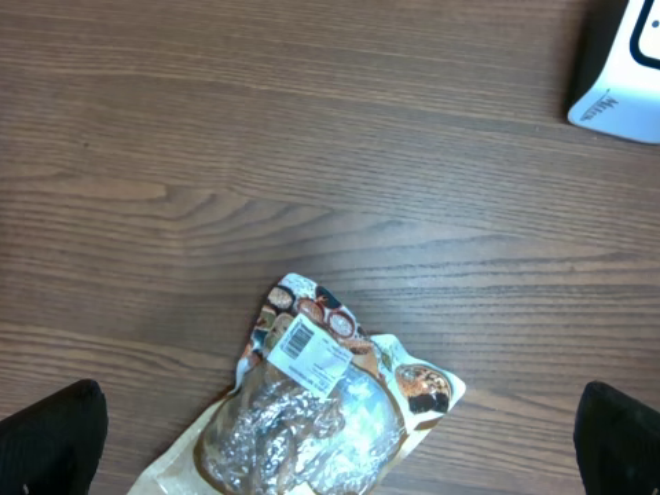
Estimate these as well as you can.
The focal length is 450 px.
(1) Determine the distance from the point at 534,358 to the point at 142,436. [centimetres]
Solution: Looks like 30.4 cm.
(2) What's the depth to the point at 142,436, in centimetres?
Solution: The depth is 33.5 cm.
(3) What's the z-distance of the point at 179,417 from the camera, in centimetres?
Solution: Somewhere near 33.7 cm.
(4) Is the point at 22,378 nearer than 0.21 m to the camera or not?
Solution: no
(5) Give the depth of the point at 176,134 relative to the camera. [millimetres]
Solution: Approximately 357 mm.
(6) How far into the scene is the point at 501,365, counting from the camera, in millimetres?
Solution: About 340 mm.
